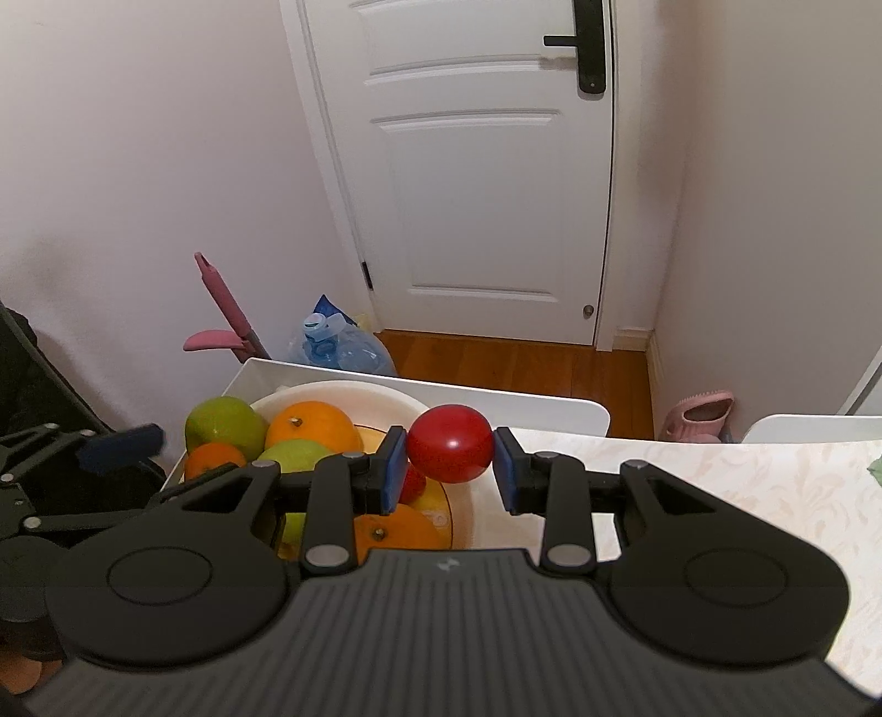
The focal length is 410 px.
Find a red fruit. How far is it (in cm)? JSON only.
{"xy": [451, 439], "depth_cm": 11.9}
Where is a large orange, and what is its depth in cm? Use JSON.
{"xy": [320, 422], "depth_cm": 23.2}
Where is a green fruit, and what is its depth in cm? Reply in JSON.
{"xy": [225, 419], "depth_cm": 20.6}
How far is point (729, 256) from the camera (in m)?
0.62
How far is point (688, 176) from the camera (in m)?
0.83
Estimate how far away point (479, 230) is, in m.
1.15
